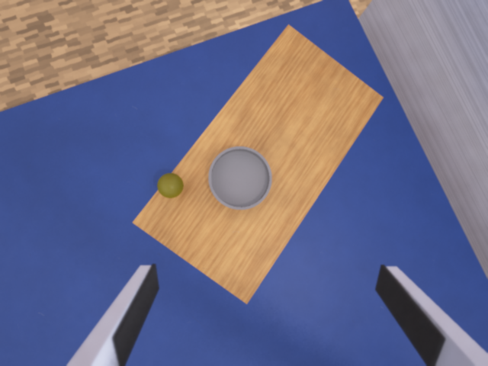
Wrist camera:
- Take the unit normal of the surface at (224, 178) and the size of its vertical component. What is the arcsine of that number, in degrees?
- 90°.
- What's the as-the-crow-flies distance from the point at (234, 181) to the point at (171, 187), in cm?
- 11 cm.
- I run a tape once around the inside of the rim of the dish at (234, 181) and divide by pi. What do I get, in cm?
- 10 cm.
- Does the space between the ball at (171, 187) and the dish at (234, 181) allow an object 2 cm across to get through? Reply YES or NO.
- YES.
